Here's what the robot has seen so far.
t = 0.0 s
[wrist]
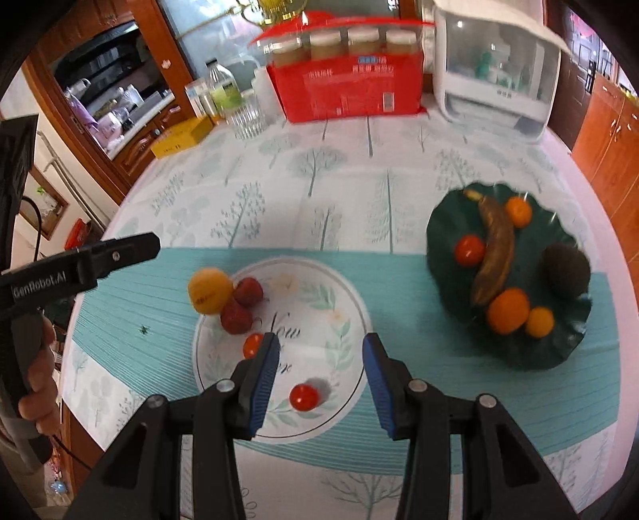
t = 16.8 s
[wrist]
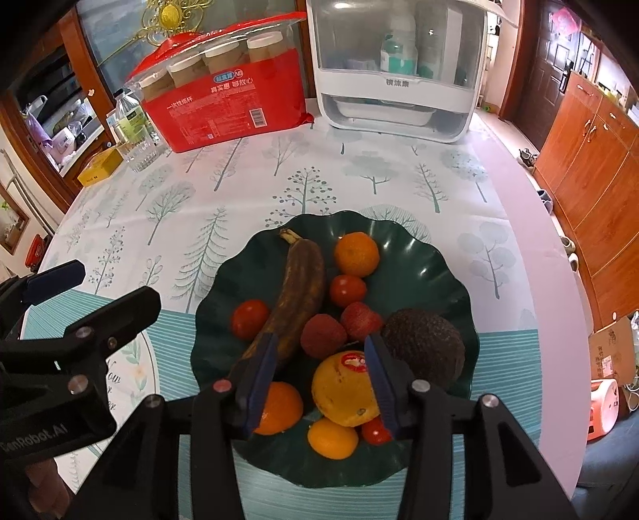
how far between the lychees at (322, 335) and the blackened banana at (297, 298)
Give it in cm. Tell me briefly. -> Roughly 3 cm in a straight line.
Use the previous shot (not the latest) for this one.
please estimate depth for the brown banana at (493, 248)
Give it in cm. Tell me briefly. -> About 20 cm from the camera.
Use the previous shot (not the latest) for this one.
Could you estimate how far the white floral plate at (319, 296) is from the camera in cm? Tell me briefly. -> Maybe 26 cm.
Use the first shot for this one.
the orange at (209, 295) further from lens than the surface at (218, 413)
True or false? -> true
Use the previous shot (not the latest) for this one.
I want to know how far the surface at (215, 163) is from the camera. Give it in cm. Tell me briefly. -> 43 cm, roughly.
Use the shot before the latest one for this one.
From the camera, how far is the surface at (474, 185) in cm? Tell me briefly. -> About 25 cm.
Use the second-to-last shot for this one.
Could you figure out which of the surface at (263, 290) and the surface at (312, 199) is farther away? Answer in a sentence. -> The surface at (312, 199) lies farther out.
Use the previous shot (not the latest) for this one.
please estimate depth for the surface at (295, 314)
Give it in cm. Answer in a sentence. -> It's about 25 cm away.
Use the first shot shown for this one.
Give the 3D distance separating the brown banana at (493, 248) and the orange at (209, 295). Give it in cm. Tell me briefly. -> About 29 cm.
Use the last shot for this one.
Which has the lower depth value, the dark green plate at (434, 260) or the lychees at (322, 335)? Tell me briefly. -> The lychees, I think.
